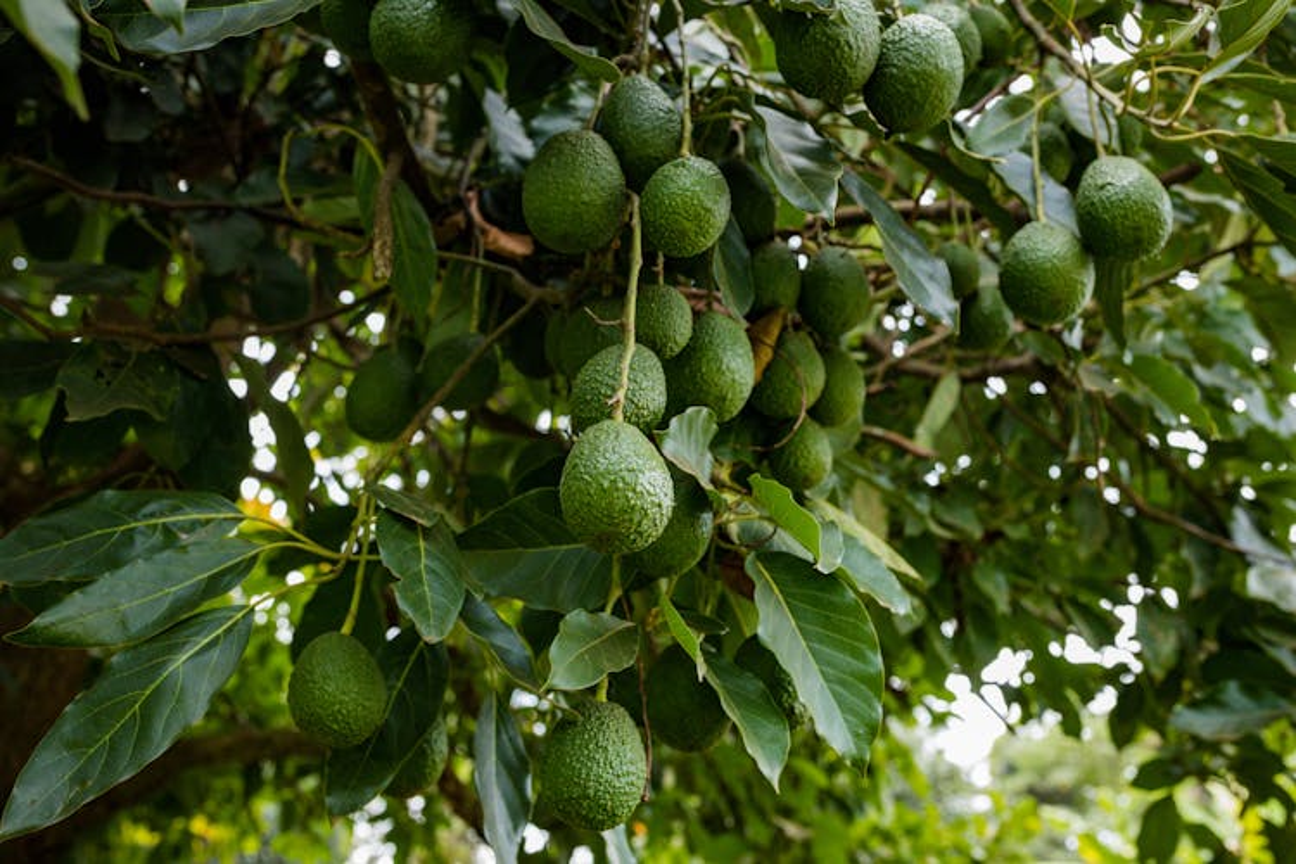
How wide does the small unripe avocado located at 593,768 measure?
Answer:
Around 0.072 meters, I'd say.
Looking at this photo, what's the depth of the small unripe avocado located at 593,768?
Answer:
The camera is 1.140 meters from the small unripe avocado located at 593,768.
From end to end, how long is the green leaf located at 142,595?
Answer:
close to 0.182 meters
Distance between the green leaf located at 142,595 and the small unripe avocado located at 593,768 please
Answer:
Roughly 0.336 meters in a straight line.
